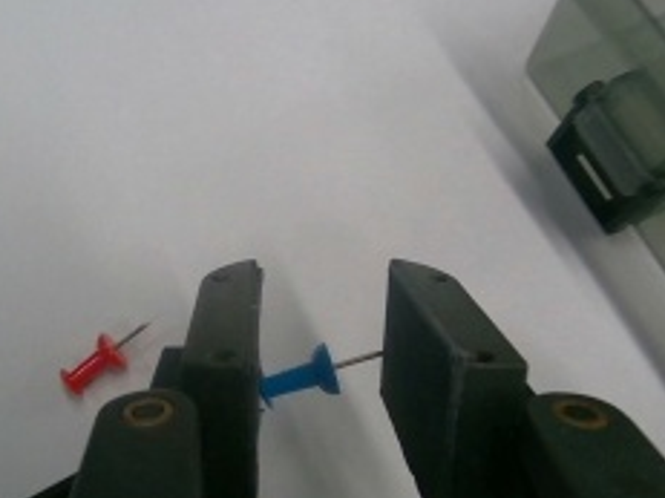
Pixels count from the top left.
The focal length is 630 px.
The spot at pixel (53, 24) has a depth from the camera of 16.8 cm.
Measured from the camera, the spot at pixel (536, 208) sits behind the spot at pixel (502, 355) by 8.2 cm.
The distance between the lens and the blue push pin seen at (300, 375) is 9.9 cm.
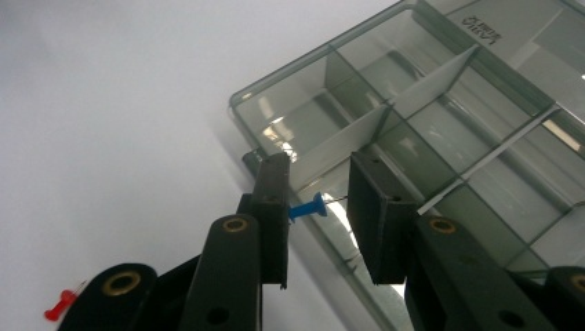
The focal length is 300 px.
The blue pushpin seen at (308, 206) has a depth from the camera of 10.1 cm.
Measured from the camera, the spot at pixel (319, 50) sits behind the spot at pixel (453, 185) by 2.7 cm.
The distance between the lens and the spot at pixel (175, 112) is 19.8 cm.
